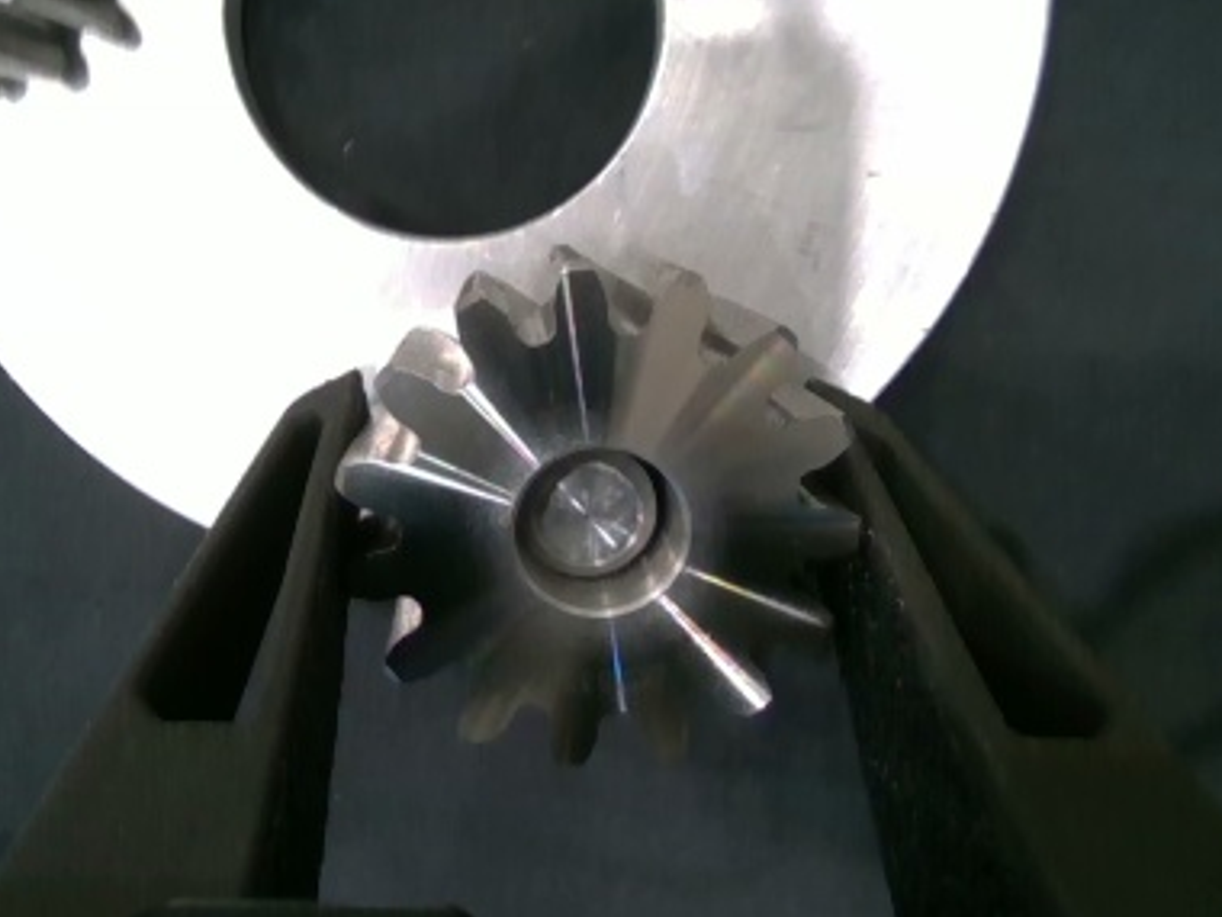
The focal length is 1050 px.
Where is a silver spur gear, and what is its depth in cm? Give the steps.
Position in the image: (590, 448)
Edges: (372, 571), (846, 439)
Size in the image = √((846 − 372)² + (571 − 439)²) = 492 px
Actual size ≈ 4.7 cm
Distance = focal length × actual size ÷ size in the image = 1050 × 4.7 ÷ 492 = 10.0 cm
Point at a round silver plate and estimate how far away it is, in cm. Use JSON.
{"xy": [175, 287], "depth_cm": 13.1}
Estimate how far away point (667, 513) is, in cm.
10.0
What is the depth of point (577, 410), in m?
0.098
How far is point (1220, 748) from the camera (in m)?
0.151
